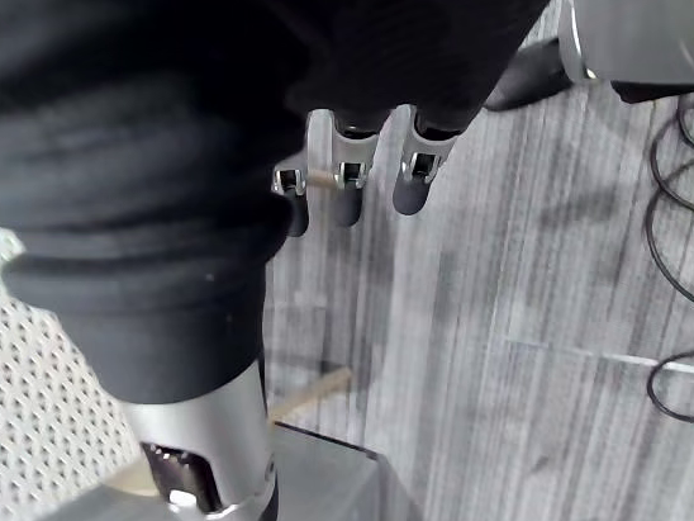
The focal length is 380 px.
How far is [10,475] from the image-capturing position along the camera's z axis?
0.846 feet

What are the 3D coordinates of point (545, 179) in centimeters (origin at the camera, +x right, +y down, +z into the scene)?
(28.6, -11.6, 56.5)

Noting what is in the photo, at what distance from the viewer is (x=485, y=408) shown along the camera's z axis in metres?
0.629

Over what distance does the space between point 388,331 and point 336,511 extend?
298 millimetres

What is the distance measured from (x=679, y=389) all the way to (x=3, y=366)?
2.470 ft

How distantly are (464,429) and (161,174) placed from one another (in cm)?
71.1

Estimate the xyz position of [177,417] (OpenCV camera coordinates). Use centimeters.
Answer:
(-2.8, 2.6, 6.1)

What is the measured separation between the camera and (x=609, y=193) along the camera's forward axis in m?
0.533

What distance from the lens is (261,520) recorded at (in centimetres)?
8.0

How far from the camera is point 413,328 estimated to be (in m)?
0.673

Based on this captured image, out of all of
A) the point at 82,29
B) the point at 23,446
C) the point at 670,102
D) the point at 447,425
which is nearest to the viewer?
the point at 82,29

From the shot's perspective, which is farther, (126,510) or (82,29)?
(126,510)

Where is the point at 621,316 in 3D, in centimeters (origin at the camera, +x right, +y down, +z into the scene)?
(38.3, 7.9, 54.0)

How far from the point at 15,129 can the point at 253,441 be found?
6.1 centimetres

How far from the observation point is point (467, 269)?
0.623 m

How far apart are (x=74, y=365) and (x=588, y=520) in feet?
2.383

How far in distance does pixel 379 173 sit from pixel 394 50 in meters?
0.622

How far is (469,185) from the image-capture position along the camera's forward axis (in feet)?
2.005

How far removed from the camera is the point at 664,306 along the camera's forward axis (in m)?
0.519

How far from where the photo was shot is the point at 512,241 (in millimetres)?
592

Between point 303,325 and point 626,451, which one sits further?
point 303,325

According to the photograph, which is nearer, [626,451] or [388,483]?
[626,451]

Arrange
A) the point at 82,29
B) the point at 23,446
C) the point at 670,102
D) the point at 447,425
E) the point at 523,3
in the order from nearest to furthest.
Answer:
the point at 82,29
the point at 523,3
the point at 23,446
the point at 670,102
the point at 447,425
